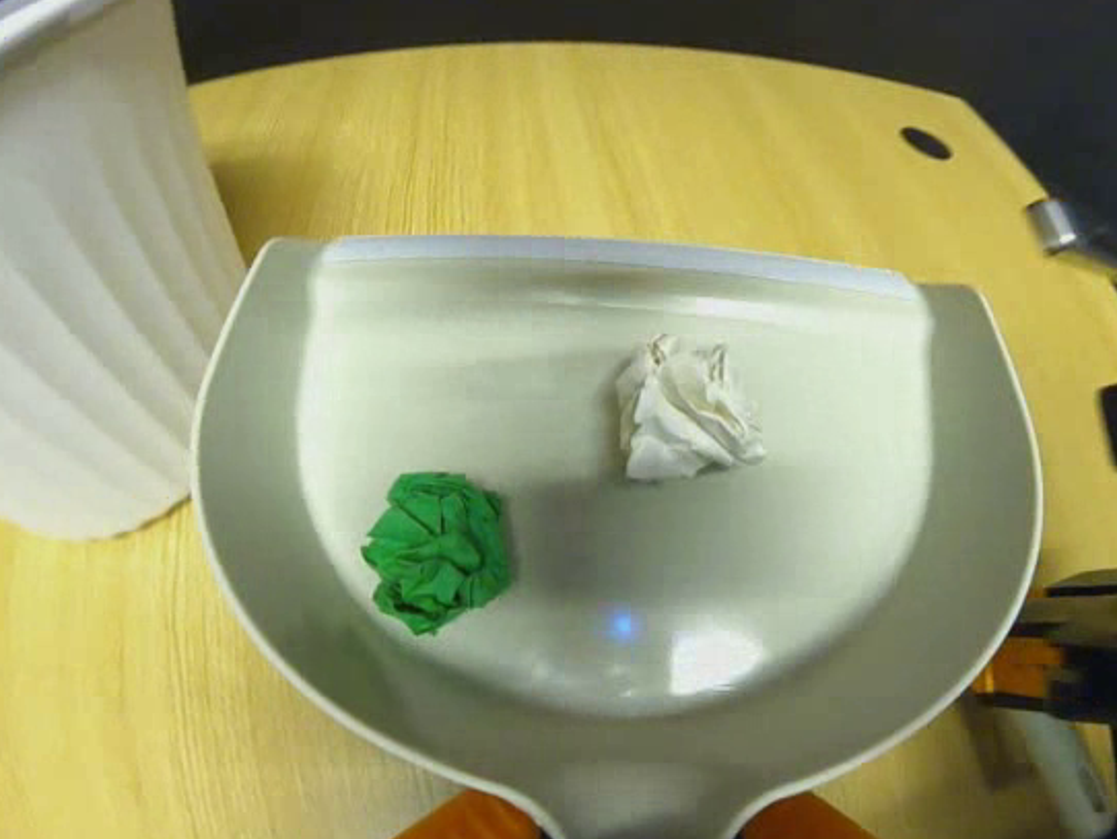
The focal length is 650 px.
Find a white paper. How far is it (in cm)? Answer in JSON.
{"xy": [689, 417], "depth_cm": 16.3}
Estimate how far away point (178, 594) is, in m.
0.221
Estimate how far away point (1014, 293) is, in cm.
38.1
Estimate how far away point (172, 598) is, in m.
0.220
